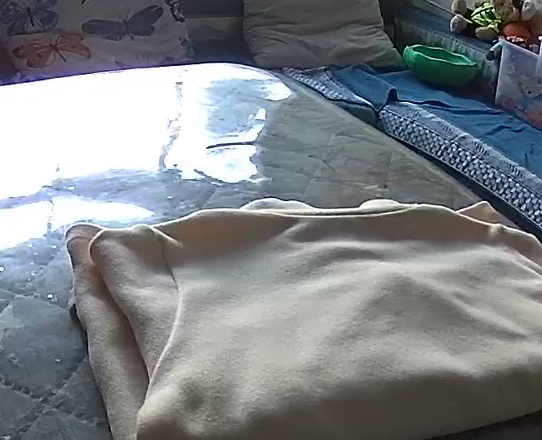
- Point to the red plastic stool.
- I can't answer that: there isn't a red plastic stool in the photo.
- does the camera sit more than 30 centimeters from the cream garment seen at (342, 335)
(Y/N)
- N
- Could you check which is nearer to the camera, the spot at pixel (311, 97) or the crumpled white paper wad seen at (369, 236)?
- I can't answer that: there isn't a crumpled white paper wad in the photo.
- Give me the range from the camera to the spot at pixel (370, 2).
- 226.4 centimeters
